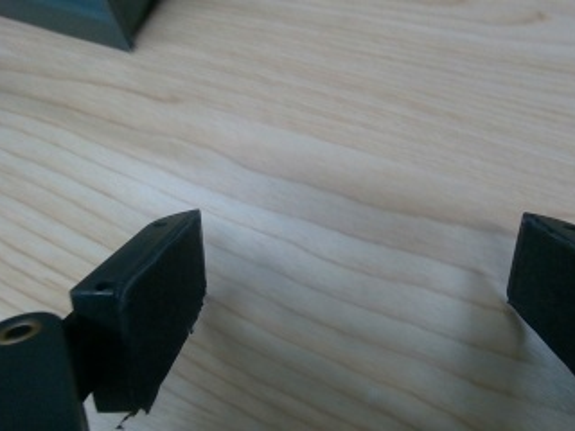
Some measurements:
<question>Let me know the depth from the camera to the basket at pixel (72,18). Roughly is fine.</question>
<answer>164 mm</answer>
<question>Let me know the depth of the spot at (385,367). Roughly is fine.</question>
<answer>96 mm</answer>
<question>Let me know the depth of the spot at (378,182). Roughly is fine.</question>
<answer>123 mm</answer>
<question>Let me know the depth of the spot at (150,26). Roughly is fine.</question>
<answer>173 mm</answer>
